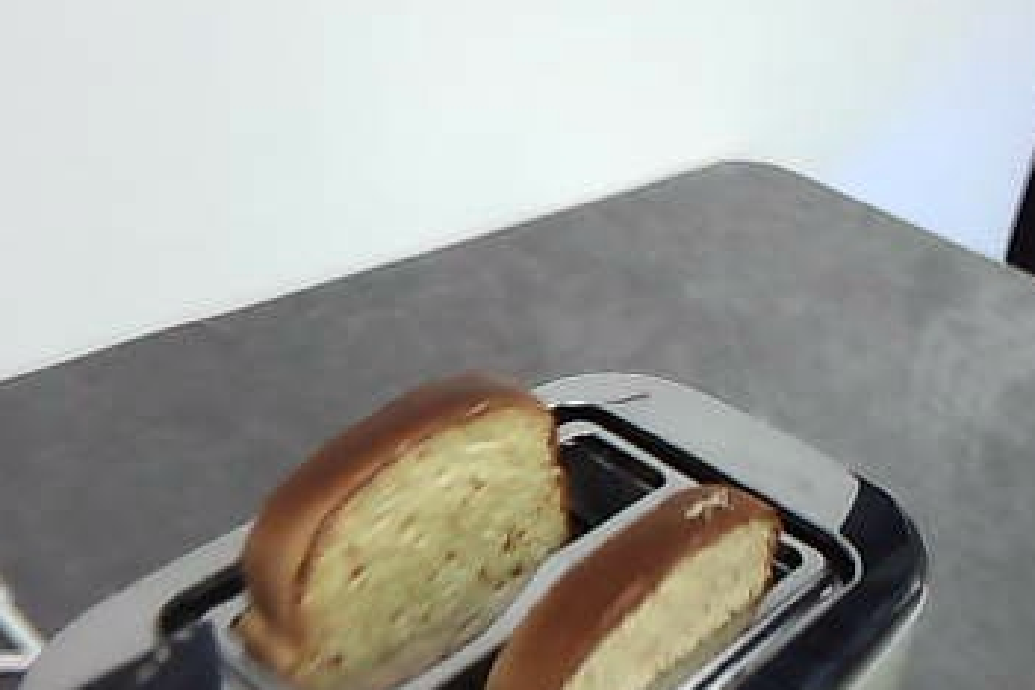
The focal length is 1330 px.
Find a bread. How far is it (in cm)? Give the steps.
Location: (402, 532)
Endpoints: (252, 654), (552, 420)
Size in pixels = sqrt((552 - 252)**2 + (654 - 420)**2) = 380 px
True size ~ 10.7 cm
Distance from the camera = focal length * true size / size in pixels = 1330 * 10.7 / 380 = 37.4 cm
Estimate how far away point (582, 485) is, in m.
0.431
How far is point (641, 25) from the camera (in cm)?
97.9
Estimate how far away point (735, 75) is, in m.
1.096
